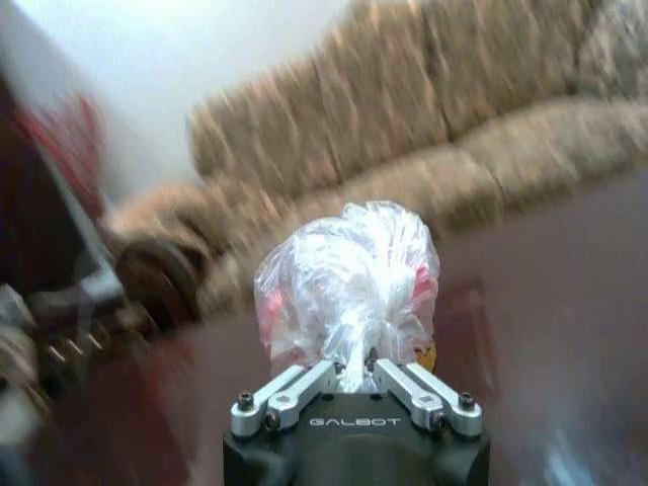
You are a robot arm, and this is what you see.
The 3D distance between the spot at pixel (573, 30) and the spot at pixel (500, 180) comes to 0.81 meters.
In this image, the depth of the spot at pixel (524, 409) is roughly 0.34 meters.
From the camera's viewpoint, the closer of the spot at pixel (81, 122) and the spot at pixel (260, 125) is the spot at pixel (260, 125).
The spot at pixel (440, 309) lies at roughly 0.52 meters from the camera.
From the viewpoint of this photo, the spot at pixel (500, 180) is 1.02 meters away.
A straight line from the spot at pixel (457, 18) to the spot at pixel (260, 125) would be 1.00 meters long.
